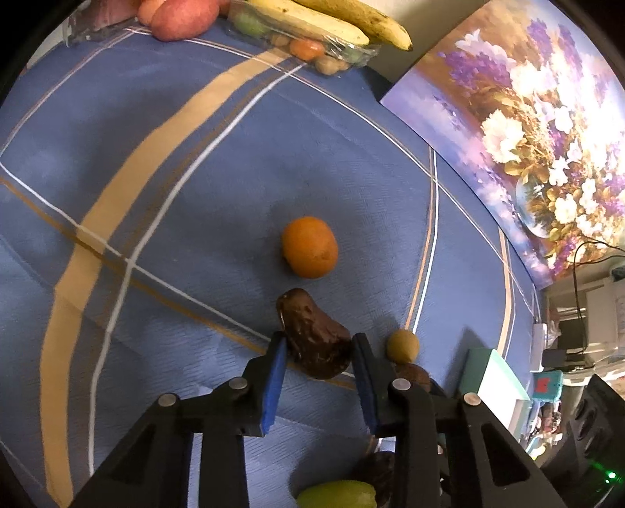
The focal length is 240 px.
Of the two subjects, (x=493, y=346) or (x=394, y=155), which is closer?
(x=394, y=155)

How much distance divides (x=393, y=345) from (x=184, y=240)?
0.149 m

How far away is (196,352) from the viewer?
0.361ft

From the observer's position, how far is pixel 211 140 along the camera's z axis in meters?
0.132

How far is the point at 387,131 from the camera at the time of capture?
0.218 meters

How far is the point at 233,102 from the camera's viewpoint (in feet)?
0.470

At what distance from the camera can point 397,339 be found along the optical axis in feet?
0.508

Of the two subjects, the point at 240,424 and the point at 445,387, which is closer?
the point at 240,424

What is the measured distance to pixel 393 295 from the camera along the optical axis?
176 mm

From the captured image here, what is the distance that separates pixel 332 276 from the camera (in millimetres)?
155

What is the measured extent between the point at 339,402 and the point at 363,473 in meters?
0.064

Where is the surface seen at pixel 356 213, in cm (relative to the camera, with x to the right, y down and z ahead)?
(3.0, -4.5, 17.3)

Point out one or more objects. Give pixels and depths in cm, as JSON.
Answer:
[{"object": "dark brown wrinkled avocado", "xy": [315, 340], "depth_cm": 10.9}, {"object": "round orange tangerine", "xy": [309, 246], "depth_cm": 12.2}]

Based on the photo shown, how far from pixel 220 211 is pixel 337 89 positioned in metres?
0.194

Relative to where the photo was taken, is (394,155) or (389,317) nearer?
(389,317)

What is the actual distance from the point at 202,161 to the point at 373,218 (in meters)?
0.131

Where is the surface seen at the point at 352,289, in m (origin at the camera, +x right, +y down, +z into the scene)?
(0.024, 0.010, 0.160)

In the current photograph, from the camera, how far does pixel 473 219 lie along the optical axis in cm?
26.8
